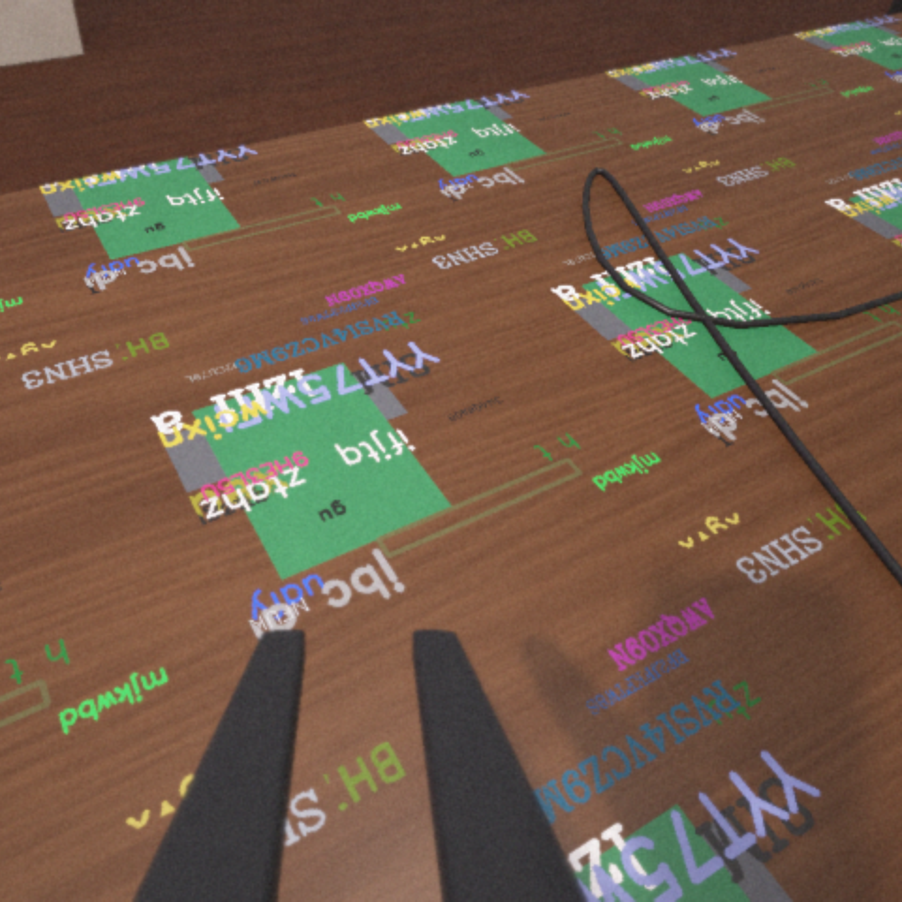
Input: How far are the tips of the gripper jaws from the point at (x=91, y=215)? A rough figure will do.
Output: about 25 centimetres
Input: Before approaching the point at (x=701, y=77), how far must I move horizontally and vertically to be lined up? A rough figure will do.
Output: right: 19 centimetres, then up: 14 centimetres
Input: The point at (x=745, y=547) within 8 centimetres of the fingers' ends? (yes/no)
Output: no
